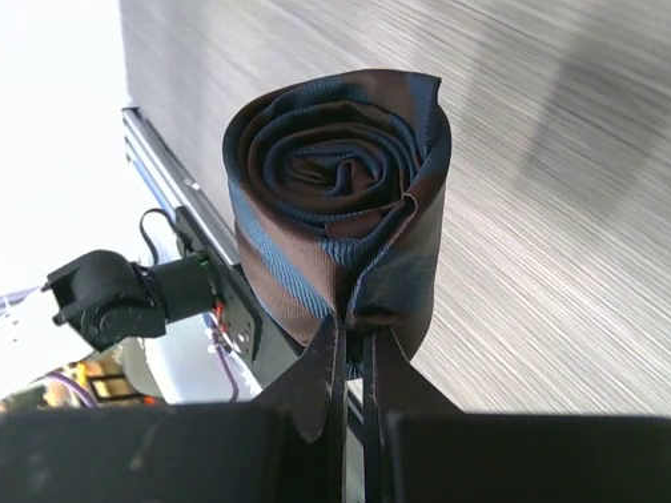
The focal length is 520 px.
Q1. Please identify which of the spot at pixel <498, 43> and the spot at pixel <360, 280> is nearest the camera.
A1. the spot at pixel <360, 280>

Q2. Please identify which of the spot at pixel <224, 173> and the spot at pixel <348, 253> is nearest the camera.
A2. the spot at pixel <348, 253>

Q3. Please identify which of the spot at pixel <15, 497> and the spot at pixel <83, 68> is nearest the camera.
A3. the spot at pixel <15, 497>

Q4. What distance separates the spot at pixel <489, 69> from the camera?
A4. 21.4 centimetres

Q5. How long would a straight line from the spot at pixel <360, 280> to the spot at pixel <348, 253> be?
A5. 0.7 centimetres

